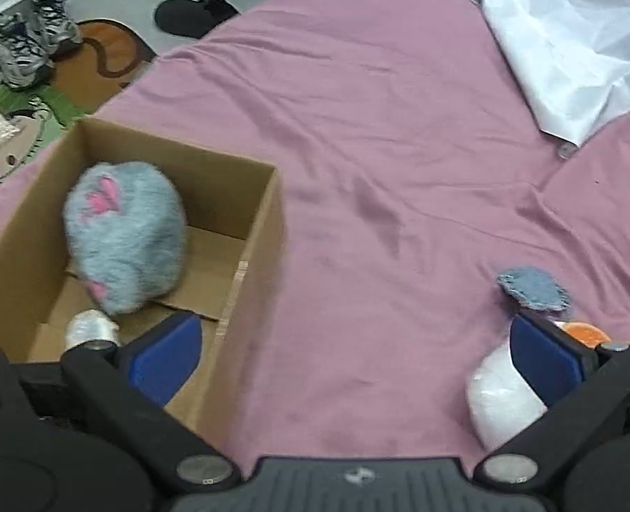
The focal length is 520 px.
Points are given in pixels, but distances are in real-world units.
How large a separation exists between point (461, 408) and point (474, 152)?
0.23 metres

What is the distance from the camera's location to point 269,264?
323 mm

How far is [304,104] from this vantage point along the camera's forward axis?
0.46 m

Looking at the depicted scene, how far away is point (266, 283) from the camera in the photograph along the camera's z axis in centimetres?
32.4

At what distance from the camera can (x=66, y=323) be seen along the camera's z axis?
33.2 cm

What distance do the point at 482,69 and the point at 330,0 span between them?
190mm

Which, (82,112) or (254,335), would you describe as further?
(82,112)

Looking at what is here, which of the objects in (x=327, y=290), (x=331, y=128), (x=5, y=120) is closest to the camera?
(x=327, y=290)

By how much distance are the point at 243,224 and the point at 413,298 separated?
0.13 metres

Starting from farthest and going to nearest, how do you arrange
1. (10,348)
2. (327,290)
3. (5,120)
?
(5,120)
(327,290)
(10,348)

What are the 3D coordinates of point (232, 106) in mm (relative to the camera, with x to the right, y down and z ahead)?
(-73, -129, 439)

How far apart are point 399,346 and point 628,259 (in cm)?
22.8

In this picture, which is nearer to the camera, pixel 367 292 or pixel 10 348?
pixel 10 348

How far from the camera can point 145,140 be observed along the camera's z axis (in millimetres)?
313

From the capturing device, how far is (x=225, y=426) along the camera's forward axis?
29.0cm

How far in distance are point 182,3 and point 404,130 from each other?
915 mm

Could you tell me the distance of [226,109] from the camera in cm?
43.7

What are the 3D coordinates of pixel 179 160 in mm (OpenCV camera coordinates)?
(-86, -58, 319)

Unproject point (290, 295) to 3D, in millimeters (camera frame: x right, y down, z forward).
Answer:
(-17, 27, 362)

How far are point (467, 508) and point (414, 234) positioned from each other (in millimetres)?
340

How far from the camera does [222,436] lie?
287 millimetres

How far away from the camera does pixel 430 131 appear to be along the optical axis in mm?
454
